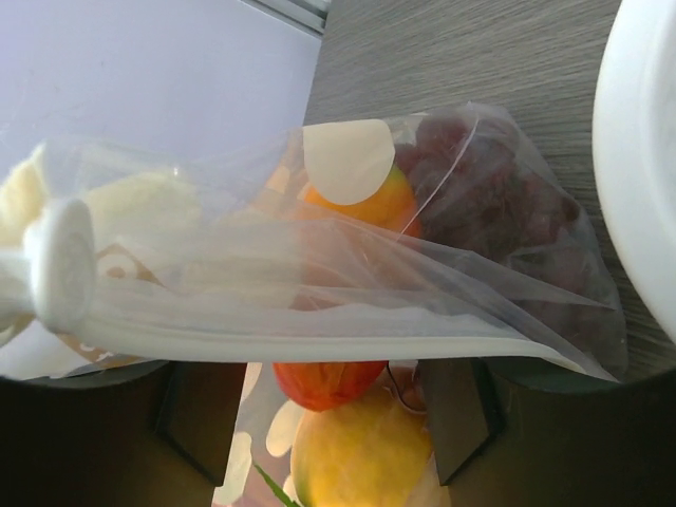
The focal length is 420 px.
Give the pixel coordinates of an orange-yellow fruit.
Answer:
(354, 465)

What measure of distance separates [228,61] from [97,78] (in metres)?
0.133

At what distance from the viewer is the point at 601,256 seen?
165 mm

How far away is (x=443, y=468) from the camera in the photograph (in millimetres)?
109

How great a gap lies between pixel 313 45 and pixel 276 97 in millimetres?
80

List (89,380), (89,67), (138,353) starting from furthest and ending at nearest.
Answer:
(89,67) → (138,353) → (89,380)

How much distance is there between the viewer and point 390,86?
1.016 ft

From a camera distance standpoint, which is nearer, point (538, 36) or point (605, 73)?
point (605, 73)

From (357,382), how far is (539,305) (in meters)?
0.079

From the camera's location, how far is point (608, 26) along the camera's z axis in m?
0.175

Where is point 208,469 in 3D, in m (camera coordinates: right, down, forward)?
(-0.032, 0.053, 0.101)

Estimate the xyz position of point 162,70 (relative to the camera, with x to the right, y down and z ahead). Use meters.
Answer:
(-0.185, -0.190, 0.427)

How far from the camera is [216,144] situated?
1.537ft

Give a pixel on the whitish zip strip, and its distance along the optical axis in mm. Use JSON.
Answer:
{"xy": [317, 350], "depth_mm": 89}

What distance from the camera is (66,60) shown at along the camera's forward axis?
386 millimetres

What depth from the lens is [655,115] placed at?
3.12 inches

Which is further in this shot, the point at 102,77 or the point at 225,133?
the point at 225,133

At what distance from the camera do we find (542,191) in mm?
183

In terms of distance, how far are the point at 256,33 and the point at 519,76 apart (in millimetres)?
353
